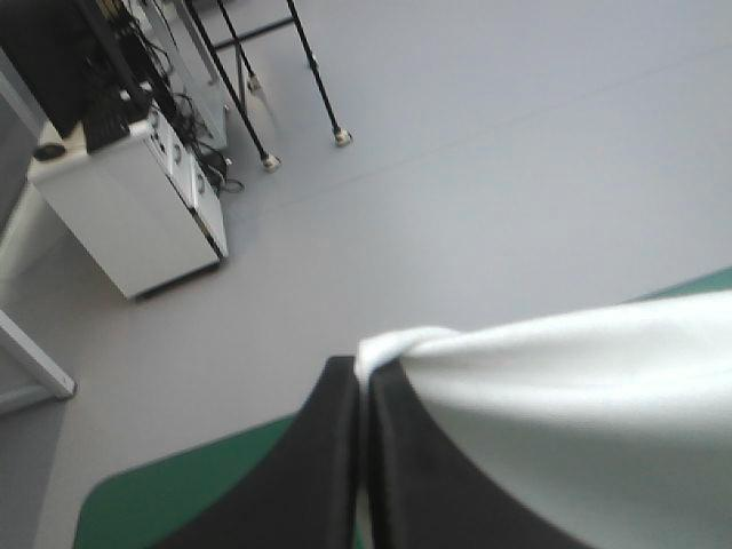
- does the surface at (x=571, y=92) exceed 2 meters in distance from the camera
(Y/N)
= Y.
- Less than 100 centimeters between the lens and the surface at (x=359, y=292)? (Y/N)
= N.
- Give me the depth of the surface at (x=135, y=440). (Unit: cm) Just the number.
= 173.0
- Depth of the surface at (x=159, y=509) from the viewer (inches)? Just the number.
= 22.8
